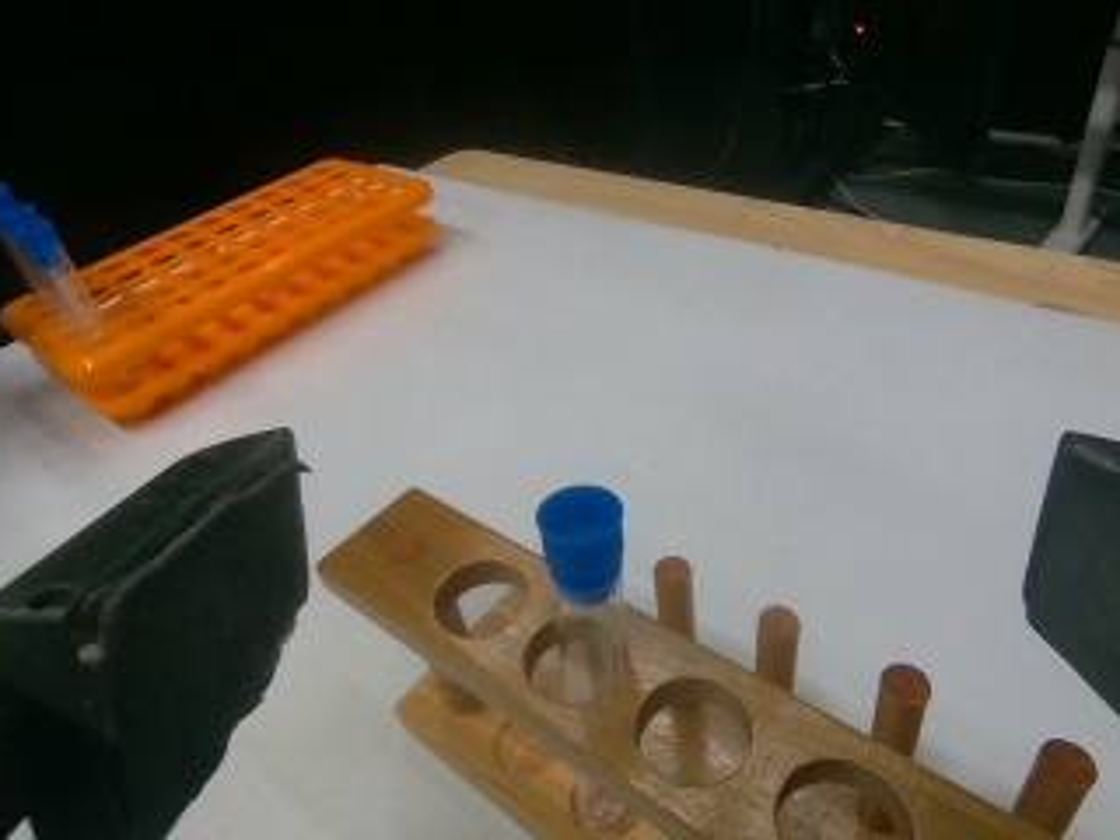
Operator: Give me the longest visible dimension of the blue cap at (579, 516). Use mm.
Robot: 21
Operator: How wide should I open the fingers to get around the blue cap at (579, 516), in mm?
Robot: 14
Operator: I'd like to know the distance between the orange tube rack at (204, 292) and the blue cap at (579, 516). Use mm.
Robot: 361
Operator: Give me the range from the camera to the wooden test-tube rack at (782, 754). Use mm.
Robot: 142
